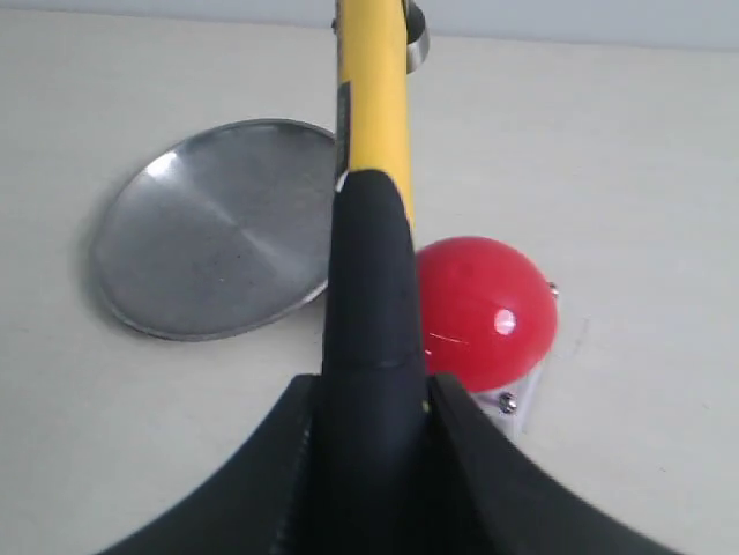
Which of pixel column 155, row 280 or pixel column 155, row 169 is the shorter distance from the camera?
pixel column 155, row 280
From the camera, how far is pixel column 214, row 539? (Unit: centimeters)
6.3
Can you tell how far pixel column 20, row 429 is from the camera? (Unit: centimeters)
34.8
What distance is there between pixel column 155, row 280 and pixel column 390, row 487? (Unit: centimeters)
34.2
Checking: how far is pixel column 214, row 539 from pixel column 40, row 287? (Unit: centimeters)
41.8
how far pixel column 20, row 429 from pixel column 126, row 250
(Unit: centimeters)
13.1
